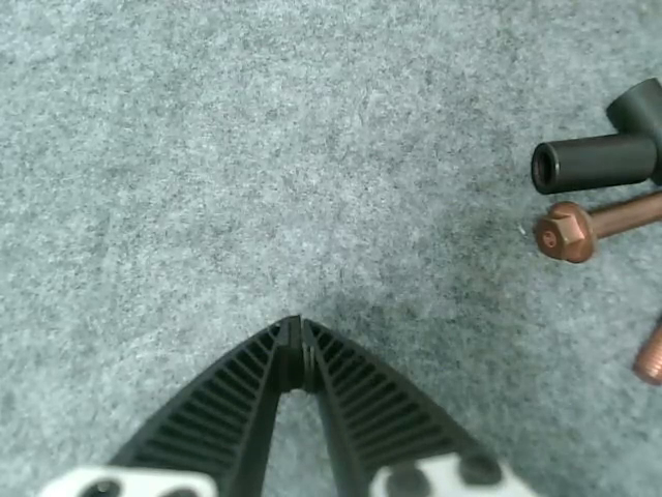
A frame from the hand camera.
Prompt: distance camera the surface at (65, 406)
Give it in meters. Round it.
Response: about 0.15 m

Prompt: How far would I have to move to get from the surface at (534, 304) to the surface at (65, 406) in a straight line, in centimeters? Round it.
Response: about 16 cm

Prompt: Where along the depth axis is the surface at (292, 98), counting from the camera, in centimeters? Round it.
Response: about 18 cm

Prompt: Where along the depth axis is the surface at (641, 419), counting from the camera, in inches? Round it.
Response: about 6 in

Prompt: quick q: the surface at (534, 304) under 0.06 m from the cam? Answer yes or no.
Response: no

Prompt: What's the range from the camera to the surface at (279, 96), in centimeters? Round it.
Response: about 18 cm

